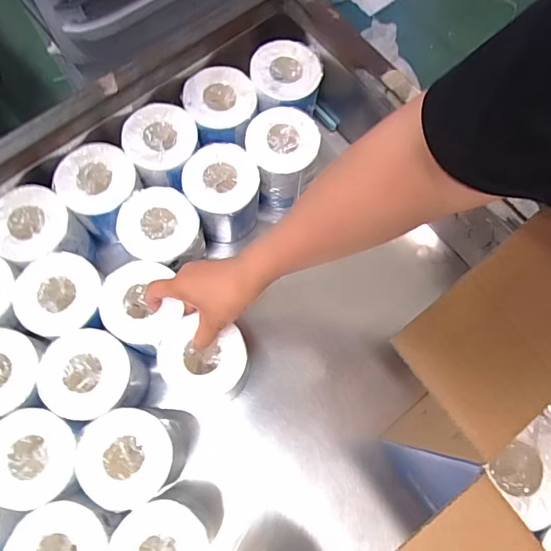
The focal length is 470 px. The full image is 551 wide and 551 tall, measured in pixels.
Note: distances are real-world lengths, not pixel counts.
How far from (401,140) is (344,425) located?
417 millimetres

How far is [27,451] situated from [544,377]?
0.484 metres

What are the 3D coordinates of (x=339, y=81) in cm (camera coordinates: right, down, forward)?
(9.2, -27.8, 66.9)

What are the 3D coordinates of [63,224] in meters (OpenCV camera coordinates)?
(-0.257, -0.062, 0.568)

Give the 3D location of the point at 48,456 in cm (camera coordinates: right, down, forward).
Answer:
(-23.6, 18.8, 48.6)

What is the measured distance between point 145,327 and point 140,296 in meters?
0.037

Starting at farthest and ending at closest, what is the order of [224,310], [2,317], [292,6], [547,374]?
[292,6]
[2,317]
[224,310]
[547,374]

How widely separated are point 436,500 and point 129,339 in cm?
39.5

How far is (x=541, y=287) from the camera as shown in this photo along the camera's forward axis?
31.1 cm

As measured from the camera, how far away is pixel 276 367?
0.629 metres

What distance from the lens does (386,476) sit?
0.597m

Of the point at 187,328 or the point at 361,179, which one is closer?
the point at 361,179

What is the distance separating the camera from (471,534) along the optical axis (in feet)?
0.912

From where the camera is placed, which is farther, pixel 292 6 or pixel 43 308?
pixel 292 6

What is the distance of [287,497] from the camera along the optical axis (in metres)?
0.587

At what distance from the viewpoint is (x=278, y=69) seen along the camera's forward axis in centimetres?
63.5

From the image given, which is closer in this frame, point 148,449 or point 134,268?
point 148,449

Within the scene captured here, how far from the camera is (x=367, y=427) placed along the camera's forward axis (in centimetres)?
61.1

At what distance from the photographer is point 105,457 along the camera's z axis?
0.486 m

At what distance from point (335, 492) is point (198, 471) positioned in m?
0.176

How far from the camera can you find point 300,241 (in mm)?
392

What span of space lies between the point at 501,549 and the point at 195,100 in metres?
0.570

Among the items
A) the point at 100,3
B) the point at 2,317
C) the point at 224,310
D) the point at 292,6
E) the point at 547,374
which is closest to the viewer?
the point at 547,374
